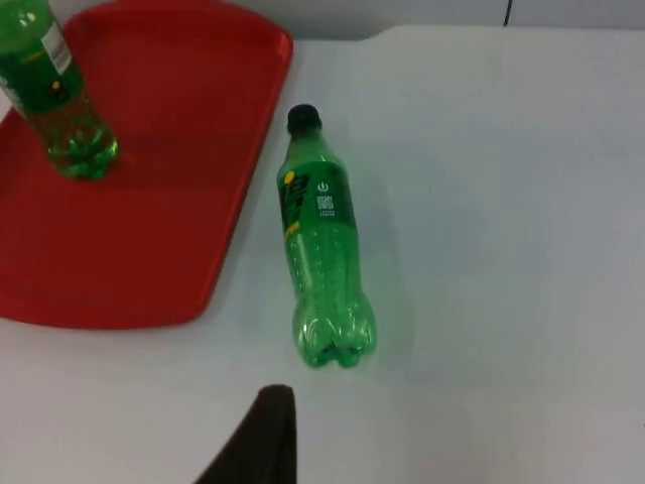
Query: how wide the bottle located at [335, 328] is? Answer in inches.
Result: 2.2 in.
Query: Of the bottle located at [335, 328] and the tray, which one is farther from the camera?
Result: The tray.
